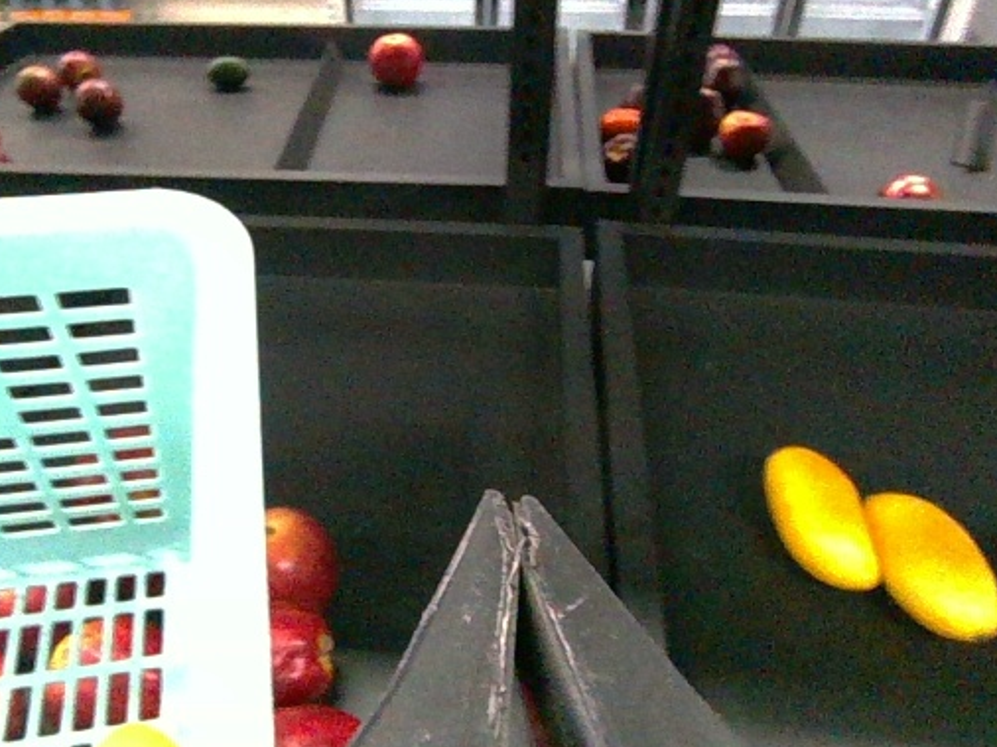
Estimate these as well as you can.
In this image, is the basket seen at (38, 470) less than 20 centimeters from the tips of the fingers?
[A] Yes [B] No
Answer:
[B]
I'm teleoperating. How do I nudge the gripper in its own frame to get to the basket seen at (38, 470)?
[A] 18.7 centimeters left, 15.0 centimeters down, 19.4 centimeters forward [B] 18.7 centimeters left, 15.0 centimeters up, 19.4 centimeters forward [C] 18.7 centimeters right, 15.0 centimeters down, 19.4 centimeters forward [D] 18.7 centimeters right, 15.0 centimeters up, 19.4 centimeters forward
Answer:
[A]
